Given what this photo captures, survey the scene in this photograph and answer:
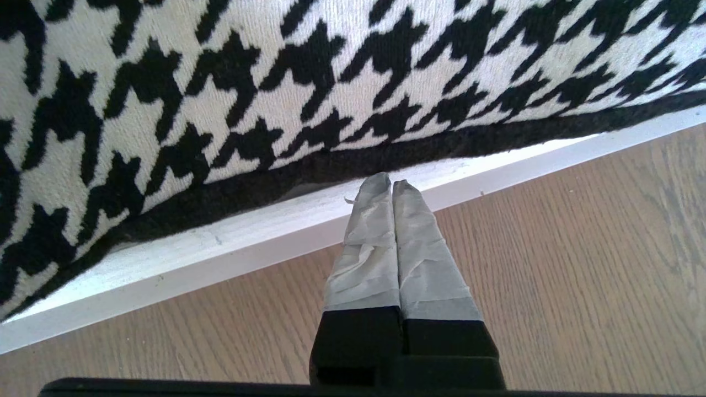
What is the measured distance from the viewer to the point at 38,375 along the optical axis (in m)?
0.215

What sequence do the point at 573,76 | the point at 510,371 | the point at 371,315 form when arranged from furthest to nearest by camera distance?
the point at 510,371
the point at 573,76
the point at 371,315

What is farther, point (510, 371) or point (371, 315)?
point (510, 371)

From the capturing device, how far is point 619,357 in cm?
28.5

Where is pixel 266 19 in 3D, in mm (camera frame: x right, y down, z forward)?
(-22, -47, 90)

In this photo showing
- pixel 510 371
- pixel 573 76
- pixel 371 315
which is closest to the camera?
pixel 371 315

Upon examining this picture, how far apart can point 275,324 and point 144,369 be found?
86mm

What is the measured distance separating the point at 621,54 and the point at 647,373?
28.9 cm

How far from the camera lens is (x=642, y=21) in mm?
119

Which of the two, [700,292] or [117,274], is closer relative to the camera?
[117,274]

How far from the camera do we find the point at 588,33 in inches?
4.61

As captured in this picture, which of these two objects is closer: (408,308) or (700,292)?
(408,308)

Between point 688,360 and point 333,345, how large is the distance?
37.8 centimetres

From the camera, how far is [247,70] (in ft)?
0.323

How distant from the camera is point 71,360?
0.718 feet

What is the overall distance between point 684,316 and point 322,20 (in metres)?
0.382

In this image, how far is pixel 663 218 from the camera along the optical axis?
29.9 centimetres

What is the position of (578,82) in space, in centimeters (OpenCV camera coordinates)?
(8.6, -4.6, 13.6)

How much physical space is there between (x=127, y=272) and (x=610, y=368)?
13.82 inches

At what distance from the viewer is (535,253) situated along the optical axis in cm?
27.6

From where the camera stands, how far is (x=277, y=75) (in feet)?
0.332

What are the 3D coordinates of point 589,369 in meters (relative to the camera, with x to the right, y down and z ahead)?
(0.187, 0.132, 0.280)

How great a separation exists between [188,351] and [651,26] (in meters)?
0.284
